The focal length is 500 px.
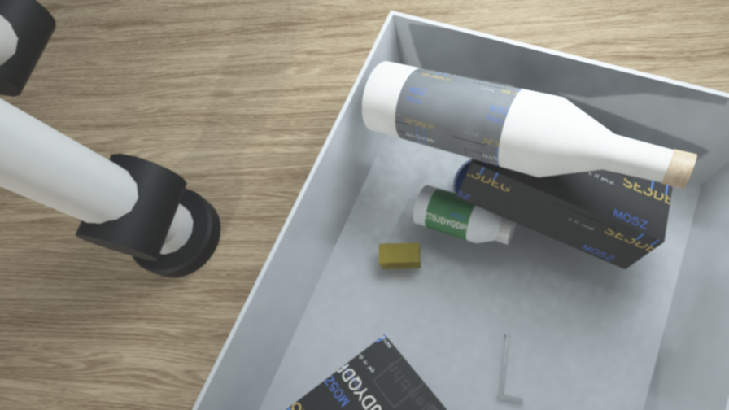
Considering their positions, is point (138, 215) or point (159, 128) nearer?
point (138, 215)

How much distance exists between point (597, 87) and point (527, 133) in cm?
14.9

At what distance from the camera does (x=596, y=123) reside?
1.439 ft

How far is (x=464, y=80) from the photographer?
0.482 metres

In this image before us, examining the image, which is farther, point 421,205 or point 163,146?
point 163,146

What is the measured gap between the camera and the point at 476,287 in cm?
60.4

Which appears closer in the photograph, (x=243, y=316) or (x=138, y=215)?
(x=243, y=316)

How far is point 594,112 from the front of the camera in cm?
56.8

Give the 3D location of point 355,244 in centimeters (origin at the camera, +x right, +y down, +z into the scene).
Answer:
(-1.1, 5.1, 64.7)

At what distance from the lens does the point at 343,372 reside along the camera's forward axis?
47.8cm

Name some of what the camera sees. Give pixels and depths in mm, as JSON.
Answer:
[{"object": "block", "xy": [399, 255], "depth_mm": 598}, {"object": "bottle", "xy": [508, 127], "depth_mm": 446}, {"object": "box", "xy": [577, 208], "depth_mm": 490}]

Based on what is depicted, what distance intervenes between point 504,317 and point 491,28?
1.376 feet

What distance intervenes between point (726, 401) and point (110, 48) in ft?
3.070

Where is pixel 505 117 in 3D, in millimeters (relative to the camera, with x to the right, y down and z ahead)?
(127, -79, 447)

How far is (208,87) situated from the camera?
775 millimetres

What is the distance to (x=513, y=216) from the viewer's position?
21.43 inches

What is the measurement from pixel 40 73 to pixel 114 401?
0.566m

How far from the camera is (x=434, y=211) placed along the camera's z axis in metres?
0.573
